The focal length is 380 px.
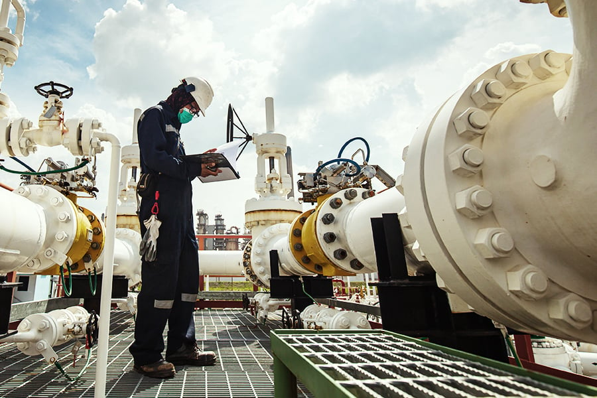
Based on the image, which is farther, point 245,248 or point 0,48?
point 245,248

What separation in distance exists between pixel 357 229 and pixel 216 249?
70.3ft

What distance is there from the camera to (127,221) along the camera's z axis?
7070 mm

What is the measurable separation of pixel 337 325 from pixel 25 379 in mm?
1621

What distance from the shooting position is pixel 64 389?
1692mm

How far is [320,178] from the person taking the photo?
3.19m

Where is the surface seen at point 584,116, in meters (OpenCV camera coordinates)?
(0.58, -0.17, 0.77)

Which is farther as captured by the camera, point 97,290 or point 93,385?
point 97,290

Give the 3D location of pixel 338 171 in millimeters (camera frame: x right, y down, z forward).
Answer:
(339, -233, 3178)

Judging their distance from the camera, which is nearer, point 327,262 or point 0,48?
point 0,48

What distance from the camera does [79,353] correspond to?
2.53m

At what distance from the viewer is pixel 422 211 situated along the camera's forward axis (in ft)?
3.51

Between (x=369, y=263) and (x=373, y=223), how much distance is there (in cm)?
76

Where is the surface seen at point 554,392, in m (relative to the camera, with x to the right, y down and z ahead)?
(0.41, 0.31, 0.60)

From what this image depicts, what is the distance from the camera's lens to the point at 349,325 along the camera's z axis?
2182mm

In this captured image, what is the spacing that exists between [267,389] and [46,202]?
1.91 meters

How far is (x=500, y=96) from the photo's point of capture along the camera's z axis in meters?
1.01

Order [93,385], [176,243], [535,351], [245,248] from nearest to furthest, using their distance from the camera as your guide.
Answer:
[93,385] → [176,243] → [535,351] → [245,248]

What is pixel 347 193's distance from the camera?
2.57m

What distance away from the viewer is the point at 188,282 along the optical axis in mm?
2373

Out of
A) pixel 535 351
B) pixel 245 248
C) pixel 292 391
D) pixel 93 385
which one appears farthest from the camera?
pixel 245 248

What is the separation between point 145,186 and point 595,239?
6.83ft

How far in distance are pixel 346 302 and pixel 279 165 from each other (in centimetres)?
349
